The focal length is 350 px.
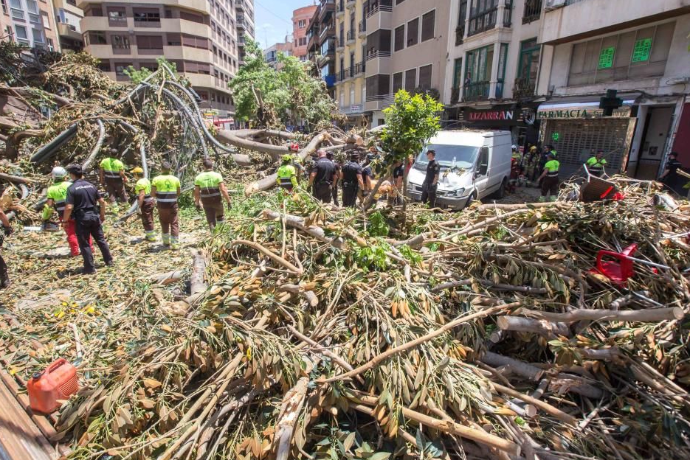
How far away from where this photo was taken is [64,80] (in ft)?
36.8

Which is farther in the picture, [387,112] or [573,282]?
[387,112]

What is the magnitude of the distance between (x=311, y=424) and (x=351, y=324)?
77cm

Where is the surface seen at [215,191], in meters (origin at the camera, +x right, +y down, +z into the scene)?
(-2.56, -0.77, 6.81)

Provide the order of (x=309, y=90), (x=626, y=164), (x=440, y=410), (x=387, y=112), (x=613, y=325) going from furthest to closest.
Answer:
1. (x=309, y=90)
2. (x=626, y=164)
3. (x=387, y=112)
4. (x=613, y=325)
5. (x=440, y=410)

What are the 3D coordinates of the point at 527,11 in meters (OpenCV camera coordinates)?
(8.40, -10.12, 16.31)

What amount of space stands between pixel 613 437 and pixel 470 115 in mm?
20030

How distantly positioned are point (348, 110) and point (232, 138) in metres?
25.5

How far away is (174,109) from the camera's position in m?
10.5

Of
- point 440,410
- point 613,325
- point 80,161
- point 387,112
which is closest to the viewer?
point 440,410

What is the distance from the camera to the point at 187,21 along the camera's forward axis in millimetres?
37475

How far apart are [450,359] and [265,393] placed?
4.53 ft

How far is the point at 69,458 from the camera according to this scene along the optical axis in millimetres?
2321

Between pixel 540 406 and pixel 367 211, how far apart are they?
9.93 feet

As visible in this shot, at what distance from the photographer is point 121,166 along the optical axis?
27.1ft

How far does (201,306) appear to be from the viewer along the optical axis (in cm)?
304

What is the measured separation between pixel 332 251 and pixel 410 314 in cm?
110

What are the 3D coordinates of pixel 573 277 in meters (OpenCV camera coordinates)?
(2.04, 0.43, 3.17)

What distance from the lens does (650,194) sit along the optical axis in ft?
14.0

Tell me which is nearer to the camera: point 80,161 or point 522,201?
point 80,161

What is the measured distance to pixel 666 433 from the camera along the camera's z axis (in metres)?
2.30

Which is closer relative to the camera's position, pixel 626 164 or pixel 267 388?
pixel 267 388

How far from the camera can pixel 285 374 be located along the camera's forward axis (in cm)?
246
